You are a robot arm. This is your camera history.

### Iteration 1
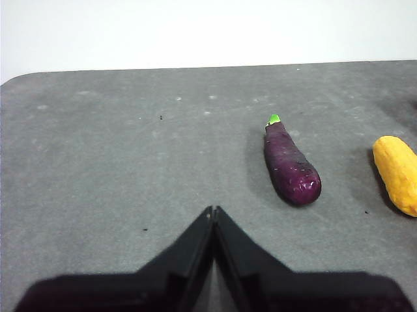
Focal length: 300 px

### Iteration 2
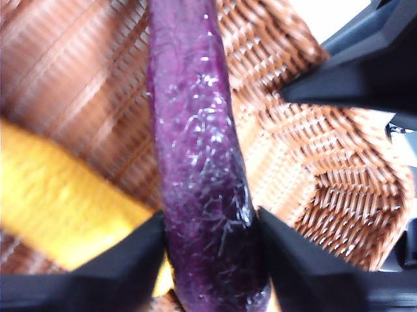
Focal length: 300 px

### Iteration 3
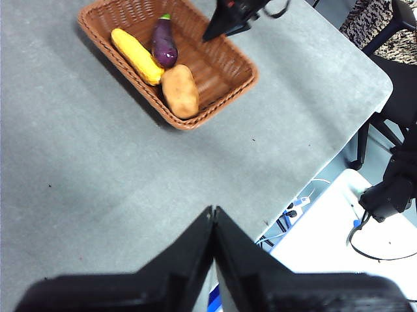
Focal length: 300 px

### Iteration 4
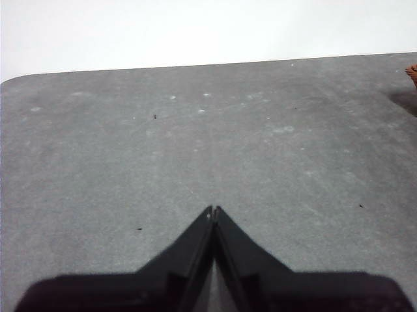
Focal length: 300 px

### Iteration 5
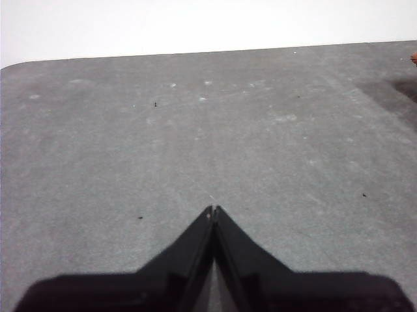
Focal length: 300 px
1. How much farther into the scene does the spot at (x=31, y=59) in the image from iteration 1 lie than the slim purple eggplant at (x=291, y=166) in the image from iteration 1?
About 38 cm
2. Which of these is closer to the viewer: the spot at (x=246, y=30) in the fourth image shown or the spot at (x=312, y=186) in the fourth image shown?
The spot at (x=312, y=186) in the fourth image shown
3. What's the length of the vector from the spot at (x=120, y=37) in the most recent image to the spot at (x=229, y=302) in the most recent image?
About 70 cm
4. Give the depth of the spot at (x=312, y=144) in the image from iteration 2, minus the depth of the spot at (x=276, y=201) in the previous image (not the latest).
-8 cm
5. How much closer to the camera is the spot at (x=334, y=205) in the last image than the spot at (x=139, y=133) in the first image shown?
16 cm
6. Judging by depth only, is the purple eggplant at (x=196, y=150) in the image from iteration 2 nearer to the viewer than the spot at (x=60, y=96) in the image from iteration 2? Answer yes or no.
Yes
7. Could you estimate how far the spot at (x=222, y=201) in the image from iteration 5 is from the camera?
About 29 cm
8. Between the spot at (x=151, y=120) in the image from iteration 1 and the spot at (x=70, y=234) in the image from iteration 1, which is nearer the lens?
The spot at (x=70, y=234) in the image from iteration 1
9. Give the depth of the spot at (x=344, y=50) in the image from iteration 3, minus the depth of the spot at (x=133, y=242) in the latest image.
58 cm
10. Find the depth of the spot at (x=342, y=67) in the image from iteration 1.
About 71 cm
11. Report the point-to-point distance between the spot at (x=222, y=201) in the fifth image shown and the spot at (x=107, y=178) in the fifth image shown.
About 13 cm
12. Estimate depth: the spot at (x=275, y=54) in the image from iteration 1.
About 74 cm
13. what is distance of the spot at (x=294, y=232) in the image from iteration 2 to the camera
About 10 cm
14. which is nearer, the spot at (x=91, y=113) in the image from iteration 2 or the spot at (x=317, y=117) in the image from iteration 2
The spot at (x=91, y=113) in the image from iteration 2
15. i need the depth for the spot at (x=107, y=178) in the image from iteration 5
About 32 cm
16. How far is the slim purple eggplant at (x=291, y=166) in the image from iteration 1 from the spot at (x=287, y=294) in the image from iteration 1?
About 26 cm
